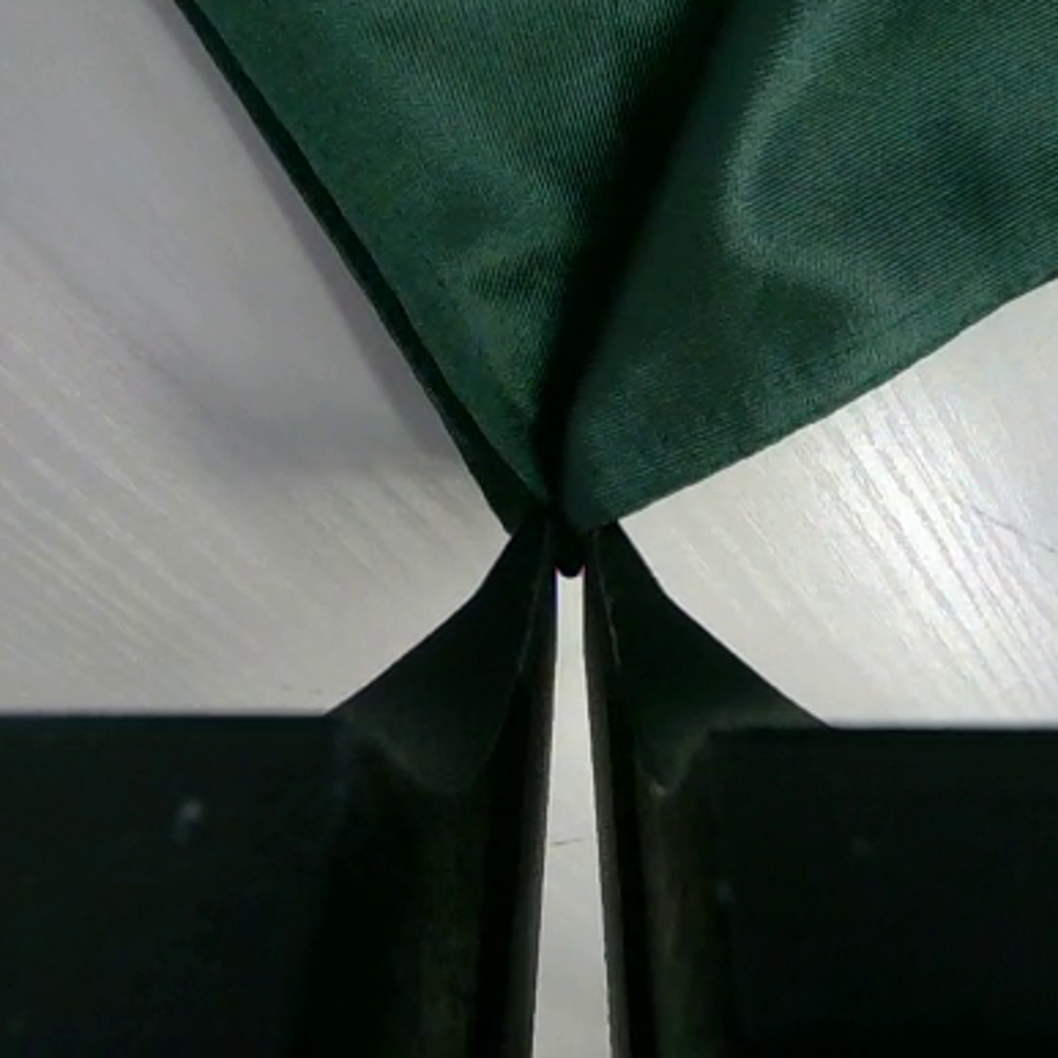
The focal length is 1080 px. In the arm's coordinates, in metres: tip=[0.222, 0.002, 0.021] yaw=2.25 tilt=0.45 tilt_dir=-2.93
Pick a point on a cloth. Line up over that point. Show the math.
Cloth: pixel (687, 75)
Spot straight below the gripper: (546, 485)
Error right in the image ≈ 0.017 m
Error up in the image ≈ 0.059 m
Image right, in the arm's axes = (cos(yaw), sin(yaw)) = (cos(2.25), sin(2.25)) = (-0.628, 0.778)
Image up, in the arm's axes = (-sin(yaw), cos(yaw)) = (-0.778, -0.628)
Move = error right * image right + error up * image up = 0.017 * (-0.628, 0.778) + 0.059 * (-0.778, -0.628) = (-0.057, -0.024) m
New position = tip + move = (0.222, 0.002) + (-0.057, -0.024) = (0.165, -0.022) m
Distance to move = sqrt((-0.057)^2 + (-0.024)^2) = 0.062 m
Lined up before moving (within 0.02 m)? 0.062 >= 0.02, so no
